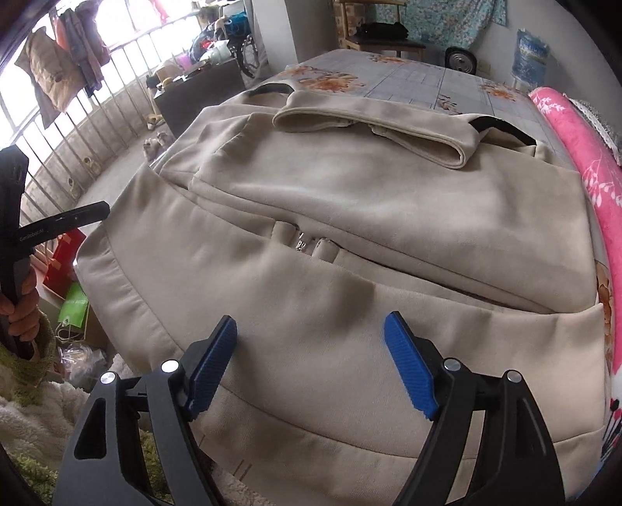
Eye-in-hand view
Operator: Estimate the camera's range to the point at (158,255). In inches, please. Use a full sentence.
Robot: By my estimate, the point at (158,255) is 6.6 in from the camera.
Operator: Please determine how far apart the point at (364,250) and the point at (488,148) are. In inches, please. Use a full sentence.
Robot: Between the point at (364,250) and the point at (488,148), the distance is 6.9 in.
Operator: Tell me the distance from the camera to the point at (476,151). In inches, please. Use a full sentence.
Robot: The point at (476,151) lies at roughly 6.4 in from the camera.
